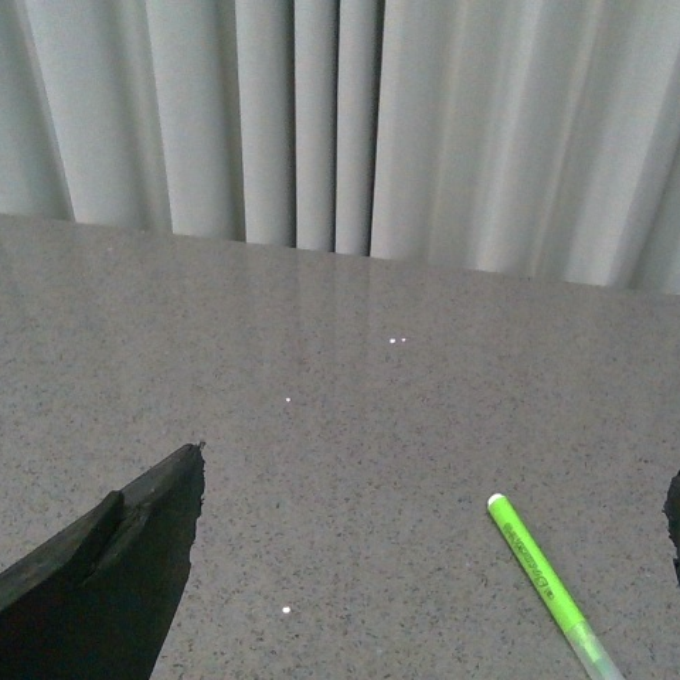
Operator question: how far should I jog the arm left/right and up/down to center on the green marker (cm)?
Answer:
right 9.8, down 22.1
Distance from the jaw tips to the green marker along the approach axis (cm)? Digits only.
Answer:
11.0
